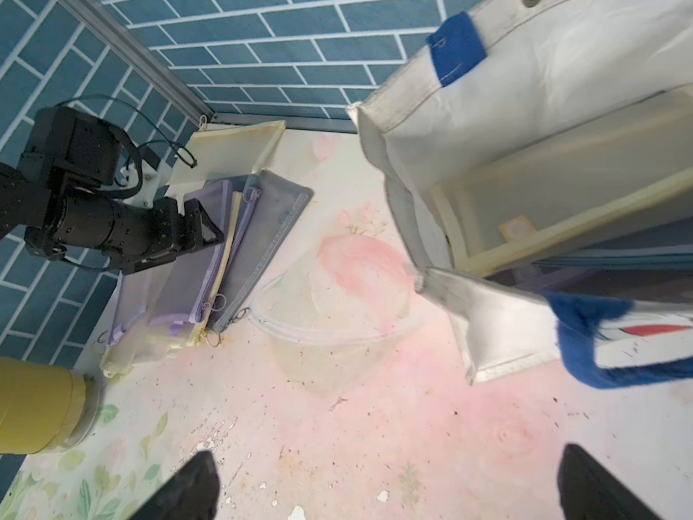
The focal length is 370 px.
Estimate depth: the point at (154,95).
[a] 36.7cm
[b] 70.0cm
b
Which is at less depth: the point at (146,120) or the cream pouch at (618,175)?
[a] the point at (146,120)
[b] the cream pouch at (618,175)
b
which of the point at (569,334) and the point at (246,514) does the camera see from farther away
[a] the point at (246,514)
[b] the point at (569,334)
a
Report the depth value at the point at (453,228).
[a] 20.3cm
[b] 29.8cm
b
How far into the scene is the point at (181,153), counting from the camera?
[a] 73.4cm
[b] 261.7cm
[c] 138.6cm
a
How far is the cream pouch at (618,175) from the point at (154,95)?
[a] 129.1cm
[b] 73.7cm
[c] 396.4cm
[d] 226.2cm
b
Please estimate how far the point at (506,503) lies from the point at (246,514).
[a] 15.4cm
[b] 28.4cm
b
